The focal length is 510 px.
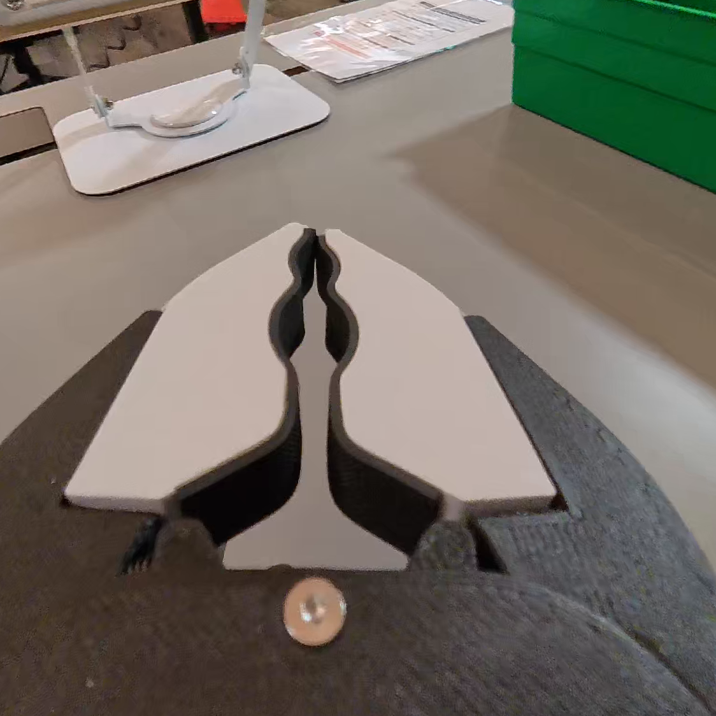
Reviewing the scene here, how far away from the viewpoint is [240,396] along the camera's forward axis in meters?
0.079

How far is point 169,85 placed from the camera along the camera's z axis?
1.580 feet

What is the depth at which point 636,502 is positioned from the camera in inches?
2.79

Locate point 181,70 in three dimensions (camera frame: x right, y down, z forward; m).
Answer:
(-0.197, -0.319, 0.506)

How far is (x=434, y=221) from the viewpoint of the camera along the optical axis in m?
0.323

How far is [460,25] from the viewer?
0.545m

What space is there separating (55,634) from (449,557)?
0.133ft

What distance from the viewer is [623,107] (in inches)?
13.20

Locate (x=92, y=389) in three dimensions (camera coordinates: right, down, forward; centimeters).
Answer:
(-4.1, 0.4, 7.8)

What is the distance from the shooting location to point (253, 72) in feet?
1.585

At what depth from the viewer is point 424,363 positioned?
0.086 meters

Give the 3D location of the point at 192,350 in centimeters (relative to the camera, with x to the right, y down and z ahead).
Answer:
(-2.8, -0.2, 8.5)

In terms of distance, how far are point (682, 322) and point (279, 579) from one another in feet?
0.885

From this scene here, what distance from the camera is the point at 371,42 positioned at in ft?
1.727
